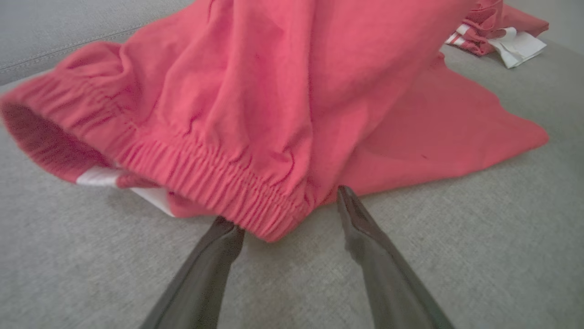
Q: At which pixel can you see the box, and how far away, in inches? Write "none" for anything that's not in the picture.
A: none
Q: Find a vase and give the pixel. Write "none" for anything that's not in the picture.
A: none
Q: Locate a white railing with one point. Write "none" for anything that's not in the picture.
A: none
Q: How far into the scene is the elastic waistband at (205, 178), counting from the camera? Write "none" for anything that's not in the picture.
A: 3.0 inches.
